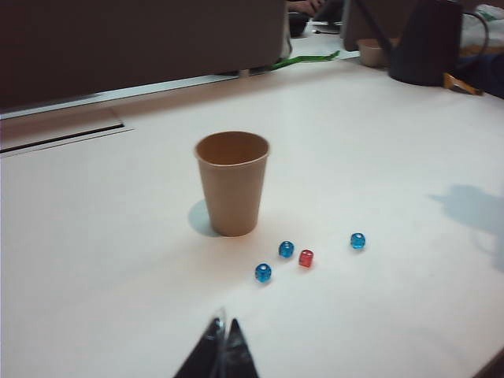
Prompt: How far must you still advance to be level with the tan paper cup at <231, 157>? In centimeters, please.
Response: Approximately 29.4 cm.

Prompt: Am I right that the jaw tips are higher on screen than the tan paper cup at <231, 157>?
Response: No.

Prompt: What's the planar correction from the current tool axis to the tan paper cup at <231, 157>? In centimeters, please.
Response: Left 2.3 cm / down 7.8 cm.

